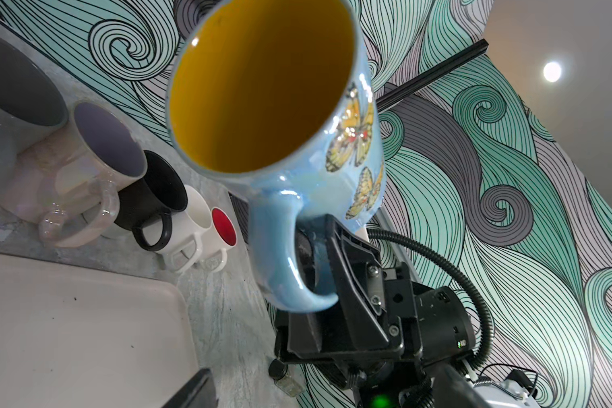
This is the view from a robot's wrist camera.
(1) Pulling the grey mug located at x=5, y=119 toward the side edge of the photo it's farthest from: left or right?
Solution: right
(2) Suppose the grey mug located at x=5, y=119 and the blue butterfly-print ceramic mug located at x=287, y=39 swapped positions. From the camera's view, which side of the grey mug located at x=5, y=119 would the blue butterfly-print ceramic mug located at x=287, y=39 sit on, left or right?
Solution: left
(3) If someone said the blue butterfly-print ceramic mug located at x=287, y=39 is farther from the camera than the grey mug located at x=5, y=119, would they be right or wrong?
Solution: wrong
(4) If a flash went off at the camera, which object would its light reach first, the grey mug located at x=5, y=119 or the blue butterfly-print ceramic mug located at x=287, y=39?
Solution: the blue butterfly-print ceramic mug
